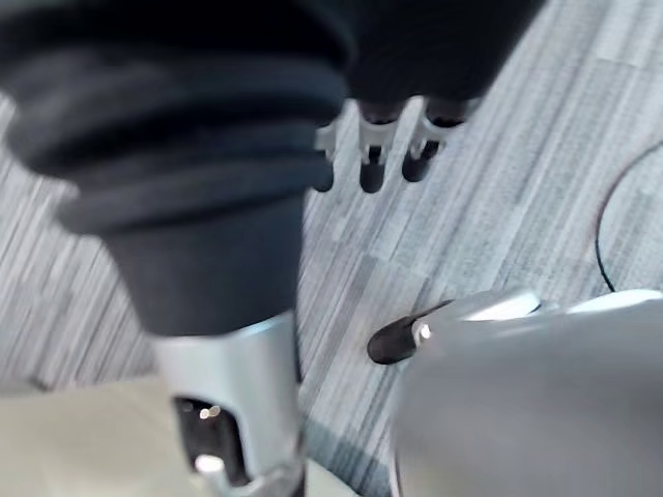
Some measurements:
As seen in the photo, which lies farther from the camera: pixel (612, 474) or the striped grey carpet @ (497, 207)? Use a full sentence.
Of pixel (612, 474) and the striped grey carpet @ (497, 207), the camera is farther from the striped grey carpet @ (497, 207).
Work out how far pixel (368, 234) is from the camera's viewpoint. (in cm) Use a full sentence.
Measured from the camera, pixel (368, 234) is 57.8 centimeters away.
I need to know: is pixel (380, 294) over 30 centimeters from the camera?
yep
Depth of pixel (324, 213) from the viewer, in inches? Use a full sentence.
The distance between the lens and pixel (324, 213) is 24.1 inches.
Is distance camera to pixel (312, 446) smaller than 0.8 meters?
yep
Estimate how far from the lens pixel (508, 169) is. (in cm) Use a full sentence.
Along the camera's viewing axis, pixel (508, 169) is 53.5 centimeters out.
